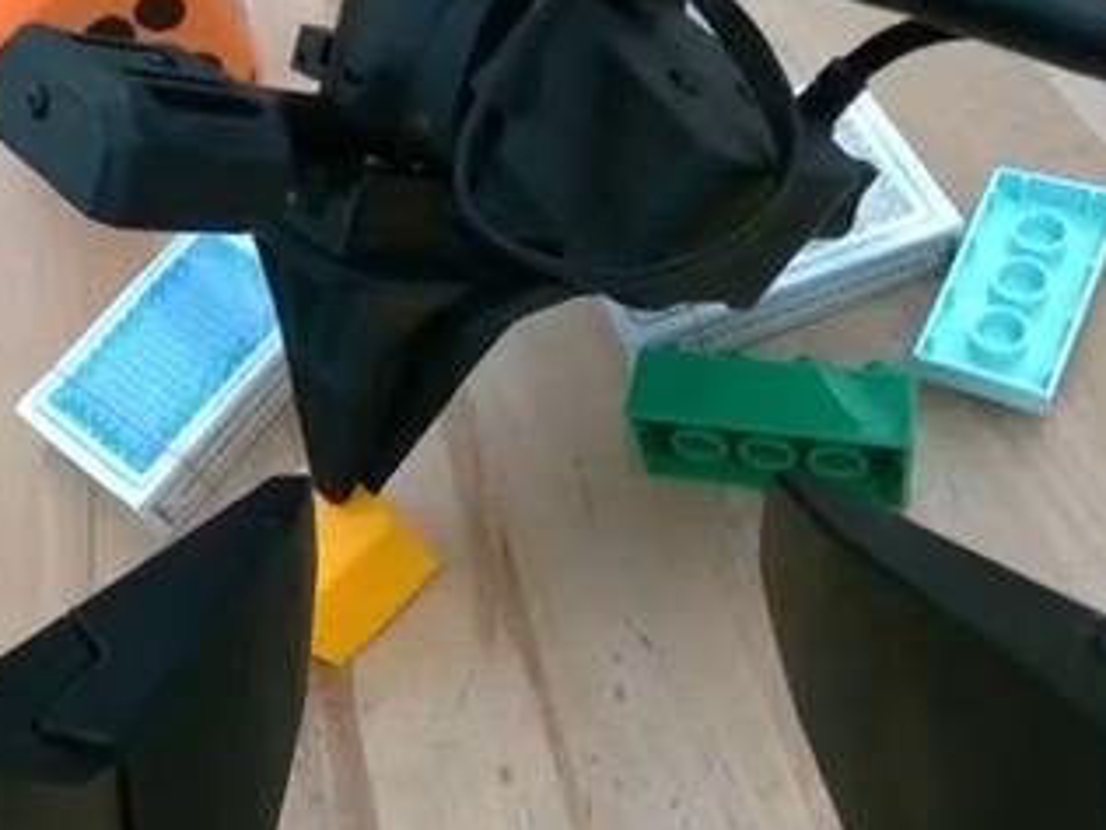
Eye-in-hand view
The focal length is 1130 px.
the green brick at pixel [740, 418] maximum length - 6 cm
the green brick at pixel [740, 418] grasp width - 3 cm
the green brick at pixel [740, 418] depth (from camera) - 26 cm
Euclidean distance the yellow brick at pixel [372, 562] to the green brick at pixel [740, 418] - 10 cm
